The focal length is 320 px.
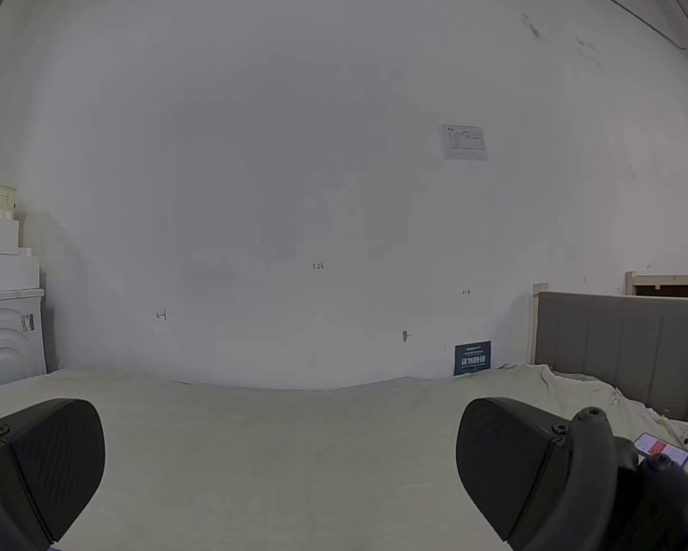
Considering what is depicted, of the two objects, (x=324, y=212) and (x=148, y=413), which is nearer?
(x=148, y=413)

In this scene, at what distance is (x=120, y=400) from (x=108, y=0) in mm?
2232

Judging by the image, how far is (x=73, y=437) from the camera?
0.191 feet

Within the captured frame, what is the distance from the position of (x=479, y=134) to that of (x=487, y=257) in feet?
1.81

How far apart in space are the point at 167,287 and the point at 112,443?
717 mm

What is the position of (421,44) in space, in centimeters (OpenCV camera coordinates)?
(43.3, -109.1, 125.7)

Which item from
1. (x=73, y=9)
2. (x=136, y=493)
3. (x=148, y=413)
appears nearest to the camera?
(x=136, y=493)

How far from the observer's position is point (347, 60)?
121.6 centimetres

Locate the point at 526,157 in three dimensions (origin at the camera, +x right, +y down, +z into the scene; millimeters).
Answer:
(901, -528, 1321)

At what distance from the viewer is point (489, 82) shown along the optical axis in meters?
1.30

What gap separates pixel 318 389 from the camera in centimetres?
121.3

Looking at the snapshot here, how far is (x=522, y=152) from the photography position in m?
1.32

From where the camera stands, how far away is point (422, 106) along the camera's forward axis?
1.26 meters

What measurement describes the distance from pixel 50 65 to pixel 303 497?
2.39 meters

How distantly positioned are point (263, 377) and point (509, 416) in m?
1.22

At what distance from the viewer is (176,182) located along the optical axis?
3.751 feet

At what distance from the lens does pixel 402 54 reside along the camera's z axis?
1.25 meters

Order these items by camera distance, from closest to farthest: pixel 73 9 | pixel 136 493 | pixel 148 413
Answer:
pixel 136 493 < pixel 148 413 < pixel 73 9

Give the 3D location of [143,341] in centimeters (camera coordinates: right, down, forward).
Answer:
(-82.1, 30.1, 113.3)

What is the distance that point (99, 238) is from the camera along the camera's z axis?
1.10 m

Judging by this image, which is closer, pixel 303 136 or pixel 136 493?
pixel 136 493

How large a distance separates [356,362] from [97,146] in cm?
152.8

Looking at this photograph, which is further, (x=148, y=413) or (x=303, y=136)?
(x=303, y=136)
